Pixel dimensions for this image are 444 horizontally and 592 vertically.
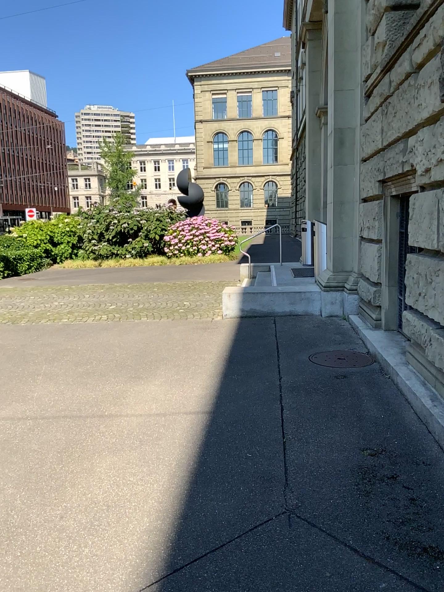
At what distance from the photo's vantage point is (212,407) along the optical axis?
400 cm

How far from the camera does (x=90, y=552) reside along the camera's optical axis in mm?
2285

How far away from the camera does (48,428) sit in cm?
369

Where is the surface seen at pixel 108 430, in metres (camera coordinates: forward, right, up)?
(3.61, -0.82, -1.03)

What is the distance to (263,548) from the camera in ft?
7.43

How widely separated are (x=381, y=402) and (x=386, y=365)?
73 cm

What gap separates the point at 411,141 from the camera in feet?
13.7

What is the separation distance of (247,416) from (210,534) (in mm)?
1424

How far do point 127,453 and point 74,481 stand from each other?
42 centimetres

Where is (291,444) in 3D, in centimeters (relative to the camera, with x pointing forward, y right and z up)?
(327, 47, -102)

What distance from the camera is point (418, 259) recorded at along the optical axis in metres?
4.10

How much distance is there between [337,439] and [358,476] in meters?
0.47

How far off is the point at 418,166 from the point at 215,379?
8.47 feet

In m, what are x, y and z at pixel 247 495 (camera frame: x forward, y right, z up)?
(2.71, 0.15, -1.13)

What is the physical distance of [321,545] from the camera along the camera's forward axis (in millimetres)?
2264

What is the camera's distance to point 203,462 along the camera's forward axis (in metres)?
3.08

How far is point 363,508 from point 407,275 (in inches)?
93.4

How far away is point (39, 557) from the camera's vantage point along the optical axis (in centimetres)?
226
